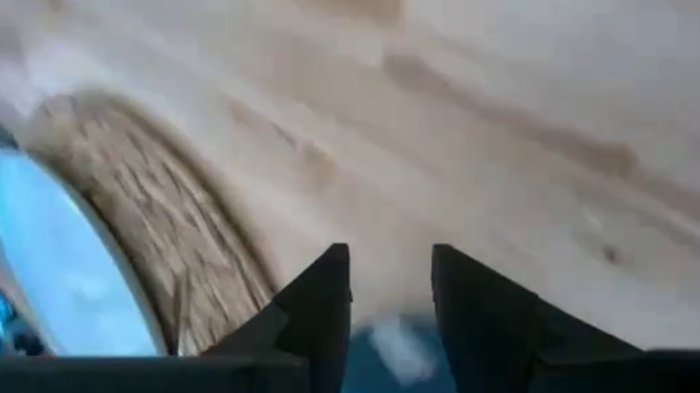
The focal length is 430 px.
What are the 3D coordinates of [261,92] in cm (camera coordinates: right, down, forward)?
(-4.0, -4.7, 19.6)

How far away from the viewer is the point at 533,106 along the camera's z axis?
131 mm

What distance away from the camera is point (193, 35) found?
8.26 inches

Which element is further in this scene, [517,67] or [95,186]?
[95,186]

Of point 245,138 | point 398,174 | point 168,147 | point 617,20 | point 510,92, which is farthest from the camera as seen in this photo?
point 168,147

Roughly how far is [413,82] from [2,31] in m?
0.362

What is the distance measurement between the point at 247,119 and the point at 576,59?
142mm

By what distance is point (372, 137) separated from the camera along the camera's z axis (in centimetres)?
16.9

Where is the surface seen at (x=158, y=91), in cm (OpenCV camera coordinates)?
(-10.8, -5.9, 24.3)

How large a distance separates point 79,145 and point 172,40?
0.439 ft

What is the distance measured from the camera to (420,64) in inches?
5.82

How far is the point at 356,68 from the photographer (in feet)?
0.534

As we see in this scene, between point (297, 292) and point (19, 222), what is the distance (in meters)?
0.450

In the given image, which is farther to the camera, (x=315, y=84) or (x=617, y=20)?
(x=315, y=84)

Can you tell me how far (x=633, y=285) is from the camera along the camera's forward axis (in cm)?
13.2

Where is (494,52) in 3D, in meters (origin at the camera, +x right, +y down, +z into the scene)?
(0.045, -0.044, 0.132)

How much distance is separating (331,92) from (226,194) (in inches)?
3.81

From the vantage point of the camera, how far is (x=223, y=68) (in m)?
0.205

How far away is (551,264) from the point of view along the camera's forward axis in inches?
5.70

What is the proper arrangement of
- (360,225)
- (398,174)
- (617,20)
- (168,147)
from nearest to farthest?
(617,20) < (398,174) < (360,225) < (168,147)

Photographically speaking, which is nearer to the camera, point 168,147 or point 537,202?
point 537,202

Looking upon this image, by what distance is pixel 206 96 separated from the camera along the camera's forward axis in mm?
220

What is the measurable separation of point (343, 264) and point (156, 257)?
0.223 meters
